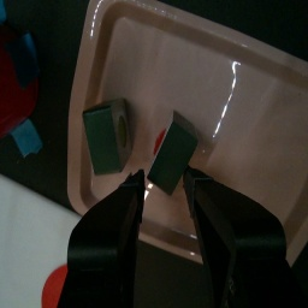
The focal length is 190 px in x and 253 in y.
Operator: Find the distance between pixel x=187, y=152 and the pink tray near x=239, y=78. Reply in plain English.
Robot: My estimate is 3.0 inches.
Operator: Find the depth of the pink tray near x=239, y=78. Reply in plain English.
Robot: 6.1 inches or so.
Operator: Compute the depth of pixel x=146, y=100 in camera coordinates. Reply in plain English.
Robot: 6.5 inches, roughly.
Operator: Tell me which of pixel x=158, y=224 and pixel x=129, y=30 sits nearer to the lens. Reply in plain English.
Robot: It looks like pixel x=129, y=30 is nearer.
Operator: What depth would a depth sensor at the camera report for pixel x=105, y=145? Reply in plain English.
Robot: Close to 5.1 inches.
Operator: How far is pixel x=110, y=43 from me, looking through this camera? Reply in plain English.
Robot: It's roughly 6.1 inches from the lens.
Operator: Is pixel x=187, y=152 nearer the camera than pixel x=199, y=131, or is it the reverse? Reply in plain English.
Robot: Pixel x=187, y=152, I think.
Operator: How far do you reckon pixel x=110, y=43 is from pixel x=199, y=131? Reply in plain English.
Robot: About 3.7 inches, straight-line.
